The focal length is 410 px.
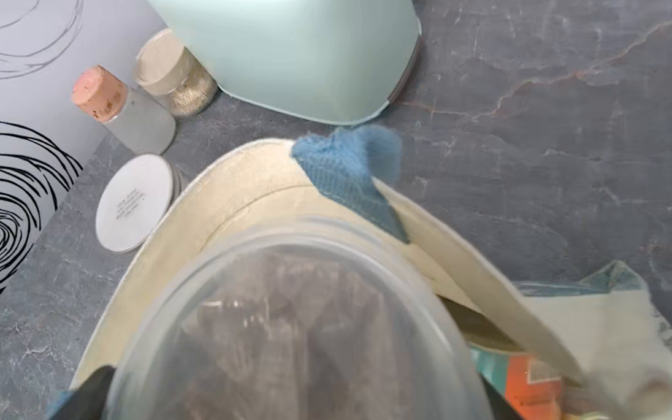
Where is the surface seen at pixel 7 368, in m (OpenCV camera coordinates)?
(-0.377, 0.170, 0.453)

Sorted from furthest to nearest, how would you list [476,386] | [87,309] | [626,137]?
[87,309] → [626,137] → [476,386]

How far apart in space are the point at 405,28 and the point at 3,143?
53.9 cm

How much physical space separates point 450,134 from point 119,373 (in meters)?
0.319

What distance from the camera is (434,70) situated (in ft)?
1.260

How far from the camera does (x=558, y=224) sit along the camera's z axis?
0.309m

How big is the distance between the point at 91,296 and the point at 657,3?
583 millimetres

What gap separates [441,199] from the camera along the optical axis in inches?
13.48

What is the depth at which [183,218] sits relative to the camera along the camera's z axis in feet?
0.503

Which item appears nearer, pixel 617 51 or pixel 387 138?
pixel 387 138

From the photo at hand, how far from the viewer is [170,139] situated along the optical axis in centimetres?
47.8

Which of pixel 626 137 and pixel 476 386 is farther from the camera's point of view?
pixel 626 137

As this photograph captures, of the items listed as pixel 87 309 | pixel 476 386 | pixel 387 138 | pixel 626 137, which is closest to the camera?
pixel 476 386

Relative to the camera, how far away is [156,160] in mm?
337

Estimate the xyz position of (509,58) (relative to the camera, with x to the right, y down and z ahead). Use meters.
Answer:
(0.147, -0.123, 0.361)

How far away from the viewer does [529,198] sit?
12.61 inches

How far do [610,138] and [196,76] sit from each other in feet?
1.273

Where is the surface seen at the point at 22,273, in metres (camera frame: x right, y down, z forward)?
(-0.410, 0.078, 0.503)

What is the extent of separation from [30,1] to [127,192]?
0.349 m

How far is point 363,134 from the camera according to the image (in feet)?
0.392

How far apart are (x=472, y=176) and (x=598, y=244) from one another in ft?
0.290

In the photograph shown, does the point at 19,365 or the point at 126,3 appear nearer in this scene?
the point at 19,365

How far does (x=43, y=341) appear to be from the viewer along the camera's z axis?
0.448 meters
